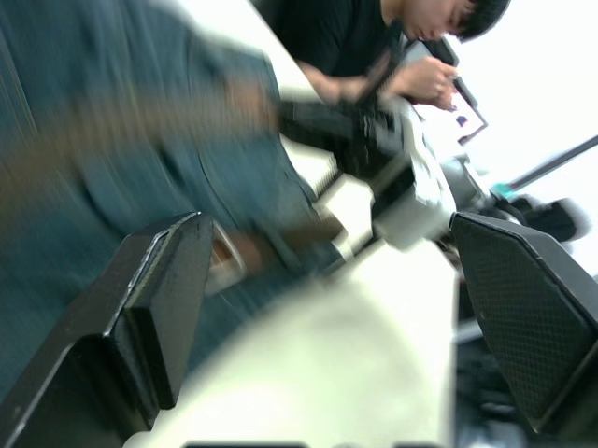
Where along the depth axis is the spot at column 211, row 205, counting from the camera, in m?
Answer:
0.285
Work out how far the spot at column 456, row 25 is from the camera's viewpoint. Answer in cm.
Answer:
86.3
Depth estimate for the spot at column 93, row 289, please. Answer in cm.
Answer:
6.1
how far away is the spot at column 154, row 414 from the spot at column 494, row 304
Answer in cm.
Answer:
7.4
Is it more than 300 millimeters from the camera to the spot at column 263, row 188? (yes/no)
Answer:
Yes.
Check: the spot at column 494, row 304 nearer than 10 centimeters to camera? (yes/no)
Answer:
Yes.
